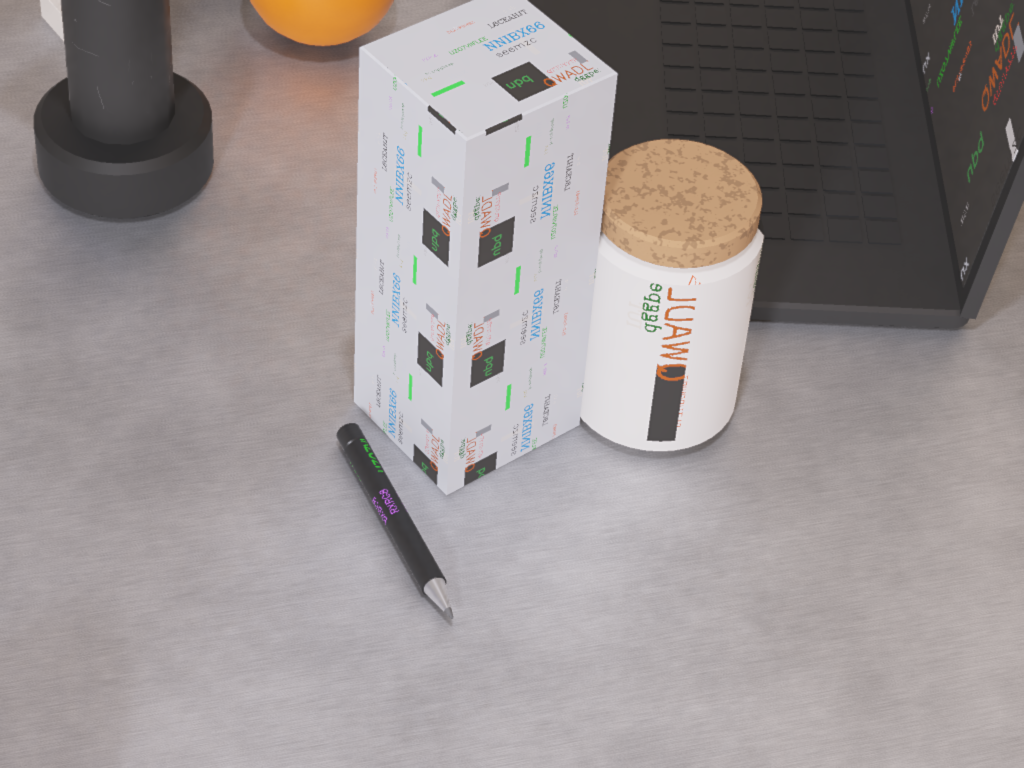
the jar at pixel (x=671, y=294) camera distance: 103.4 centimeters.
the surface at (x=451, y=88) depth (from camera): 96.2 centimeters.
the box at pixel (x=477, y=233) camera range: 98.0 centimeters.
the marker at pixel (x=394, y=515) camera depth: 105.8 centimeters.
estimated depth of the surface at (x=626, y=400): 108.3 centimeters.
line length the box at pixel (x=477, y=233) to the marker at pixel (x=394, y=515): 14.5 centimeters.
estimated depth of the surface at (x=906, y=311): 116.8 centimeters.
measured distance the surface at (x=524, y=415) to the jar at pixel (x=671, y=294): 9.4 centimeters.
